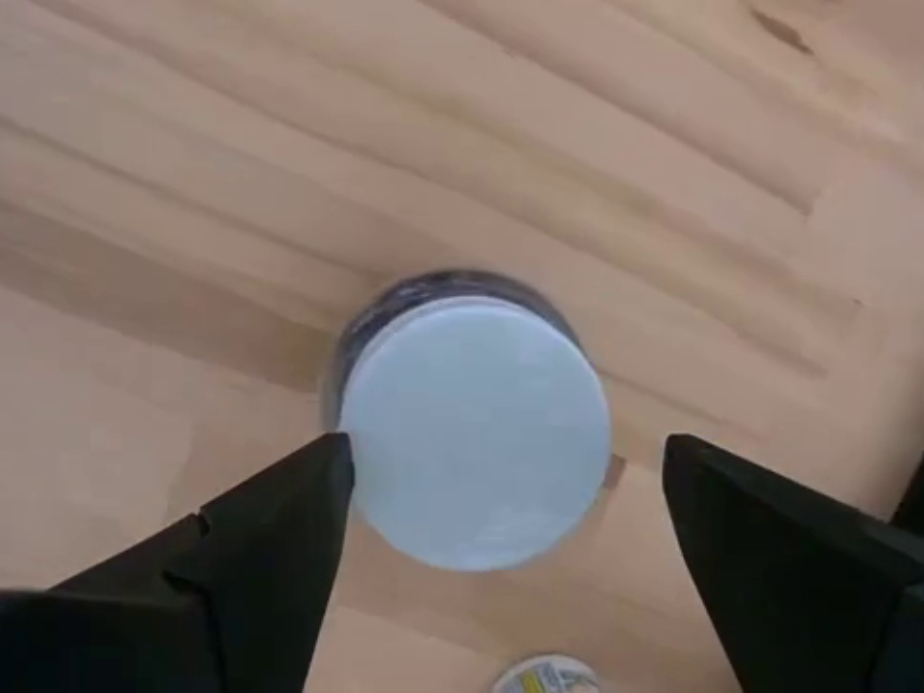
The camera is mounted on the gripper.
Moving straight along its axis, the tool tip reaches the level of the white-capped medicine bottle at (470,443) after 0.6 centimeters.
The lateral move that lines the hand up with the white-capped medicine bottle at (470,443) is 0.8 centimeters to the left.
